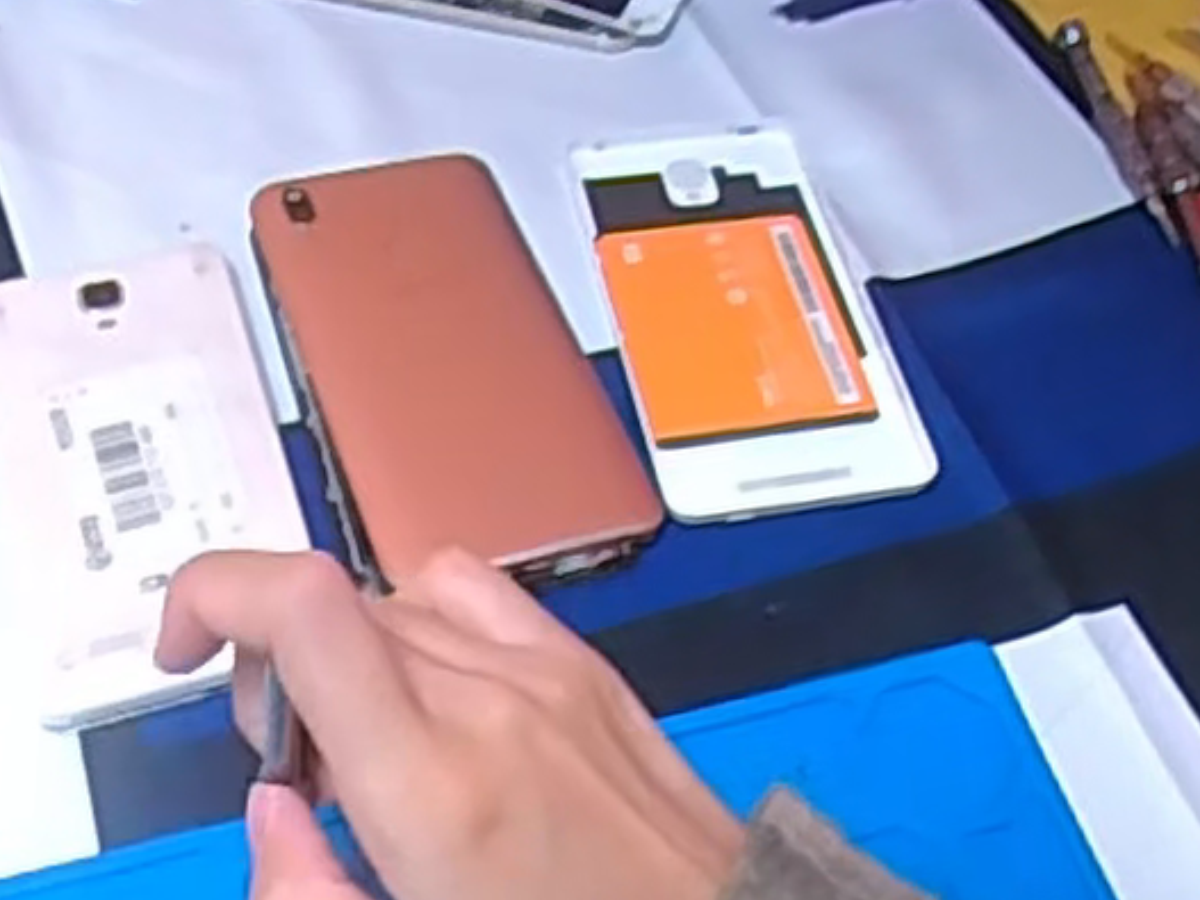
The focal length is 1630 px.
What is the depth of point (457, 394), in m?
0.45
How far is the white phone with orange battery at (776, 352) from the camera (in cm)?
47.8
